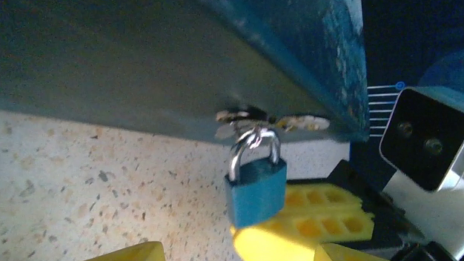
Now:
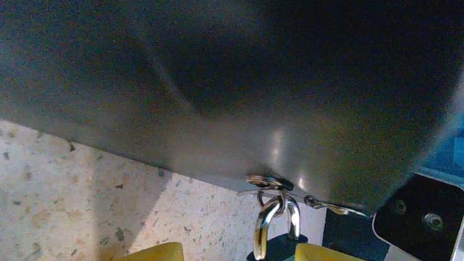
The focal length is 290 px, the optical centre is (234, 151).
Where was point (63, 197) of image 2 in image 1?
[43, 146]
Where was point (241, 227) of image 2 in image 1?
hidden
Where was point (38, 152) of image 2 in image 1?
[13, 112]
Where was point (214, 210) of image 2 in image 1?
[200, 156]
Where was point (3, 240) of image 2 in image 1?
[0, 178]
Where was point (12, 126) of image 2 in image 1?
out of view
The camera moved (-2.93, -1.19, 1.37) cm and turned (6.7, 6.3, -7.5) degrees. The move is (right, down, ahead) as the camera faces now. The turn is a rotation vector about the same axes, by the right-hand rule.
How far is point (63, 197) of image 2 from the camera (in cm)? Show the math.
In image 1: (43, 146)
Lens distortion: small
Corrected for the turn = (43, 146) rotated by (-6.7, -6.3, 7.5) degrees = (-6, 152)
Disparity in x = -6 - 63 = -69 px
Pixels from centre = -6 - 234 = -240 px
Depth = (focal length * move right - pixels from centre * move ahead) / disparity = (290 * (-2.93) - (-240) * 1.37) / (-69) = (-849.7 - (-328.8)) / (-69) = -520.9 / (-69) = 7.5 cm
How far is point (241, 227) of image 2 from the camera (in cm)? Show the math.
In image 1: hidden, so can't triangulate
Estimated depth ≈ 18.8 cm
